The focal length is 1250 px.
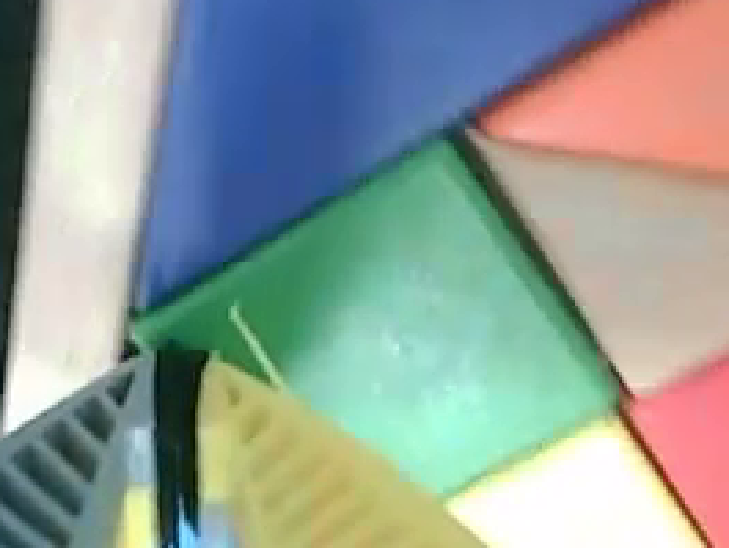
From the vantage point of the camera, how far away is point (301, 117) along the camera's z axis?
0.358 ft

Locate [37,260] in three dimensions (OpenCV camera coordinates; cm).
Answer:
(-3.1, -0.1, 11.5)

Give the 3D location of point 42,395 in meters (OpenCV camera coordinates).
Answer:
(-0.032, 0.012, 0.123)

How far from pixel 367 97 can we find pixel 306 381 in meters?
0.031

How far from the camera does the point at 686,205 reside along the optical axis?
0.118 m

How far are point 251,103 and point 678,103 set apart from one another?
0.122 feet

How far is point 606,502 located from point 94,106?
0.069m

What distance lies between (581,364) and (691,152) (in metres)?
0.024

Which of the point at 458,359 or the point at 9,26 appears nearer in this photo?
the point at 9,26

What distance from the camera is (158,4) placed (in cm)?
10.2

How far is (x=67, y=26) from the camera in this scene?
4.04 inches

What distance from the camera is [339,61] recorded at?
0.107 m

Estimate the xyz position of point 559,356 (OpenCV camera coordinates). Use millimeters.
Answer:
(19, 8, 126)

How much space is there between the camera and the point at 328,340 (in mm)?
121

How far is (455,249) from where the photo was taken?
0.385ft

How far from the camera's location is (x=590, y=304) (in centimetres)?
12.3

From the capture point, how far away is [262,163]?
0.365ft

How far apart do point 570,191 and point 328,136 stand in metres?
0.023

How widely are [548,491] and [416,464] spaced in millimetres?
15

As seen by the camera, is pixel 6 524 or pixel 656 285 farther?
pixel 656 285
